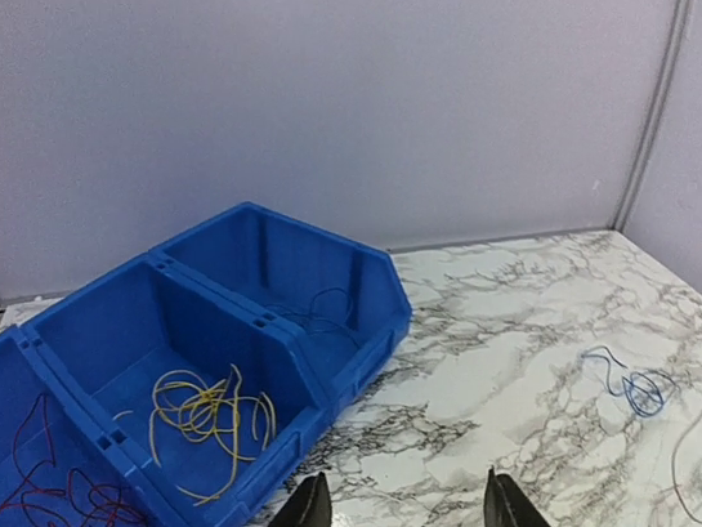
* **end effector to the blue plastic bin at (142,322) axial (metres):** 0.273
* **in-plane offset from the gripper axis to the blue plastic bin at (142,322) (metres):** 0.273 to the left / 0.127 down
